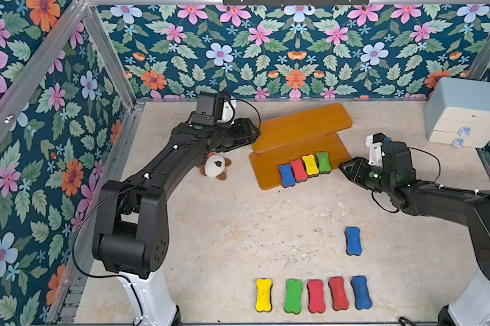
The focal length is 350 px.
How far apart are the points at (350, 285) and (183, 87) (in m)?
0.836
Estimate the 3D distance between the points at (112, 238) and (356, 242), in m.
0.599
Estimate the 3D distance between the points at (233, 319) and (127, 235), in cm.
42.6
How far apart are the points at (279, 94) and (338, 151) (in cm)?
32.2
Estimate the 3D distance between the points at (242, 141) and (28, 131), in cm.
48.6
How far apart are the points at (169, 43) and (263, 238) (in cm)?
66.0
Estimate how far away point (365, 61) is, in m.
1.155
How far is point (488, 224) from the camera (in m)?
0.499
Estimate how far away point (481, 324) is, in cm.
60.7
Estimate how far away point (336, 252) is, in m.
0.890
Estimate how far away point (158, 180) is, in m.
0.536
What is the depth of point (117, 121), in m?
1.219
